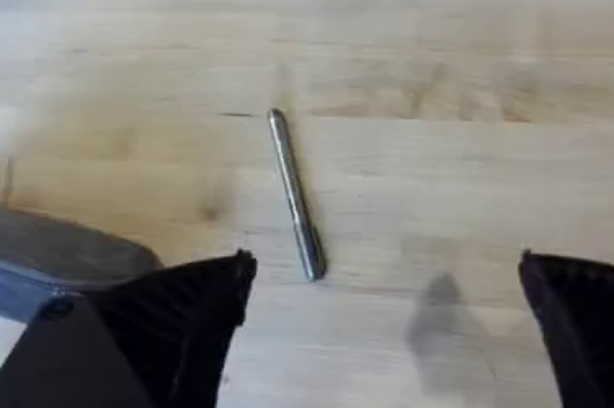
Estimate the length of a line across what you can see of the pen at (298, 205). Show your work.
Physical span ≈ 14.5 cm
Edges: (272, 108), (318, 280)
Span in the image = √((318 - 272)² + (280 - 108)²) = 178 px
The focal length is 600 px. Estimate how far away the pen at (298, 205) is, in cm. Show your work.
Distance = focal length × physical span / span in the image = 600 × 14.5 / 178 = 48.9 cm
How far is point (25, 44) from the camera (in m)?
0.558
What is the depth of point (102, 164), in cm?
51.8
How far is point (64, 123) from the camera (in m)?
0.533
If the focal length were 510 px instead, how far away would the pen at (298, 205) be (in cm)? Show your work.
Distance = focal length × physical span / span in the image = 510 × 14.5 / 178 = 41.5 cm
